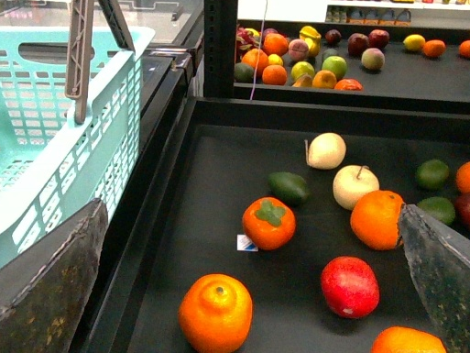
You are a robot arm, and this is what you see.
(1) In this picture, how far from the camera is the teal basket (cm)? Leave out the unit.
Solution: 54.3
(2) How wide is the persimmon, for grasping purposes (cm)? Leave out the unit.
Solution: 8.3
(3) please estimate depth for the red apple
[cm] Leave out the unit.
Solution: 48.5
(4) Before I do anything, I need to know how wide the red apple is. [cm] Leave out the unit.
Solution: 7.6
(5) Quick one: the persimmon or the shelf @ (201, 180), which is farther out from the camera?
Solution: shelf
